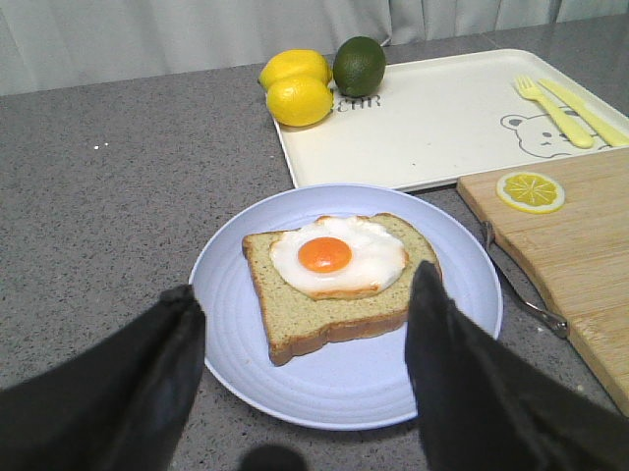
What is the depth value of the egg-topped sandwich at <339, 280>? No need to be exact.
0.35 m

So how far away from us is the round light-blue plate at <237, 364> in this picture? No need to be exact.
0.32 m

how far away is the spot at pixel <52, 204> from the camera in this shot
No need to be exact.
0.49 m

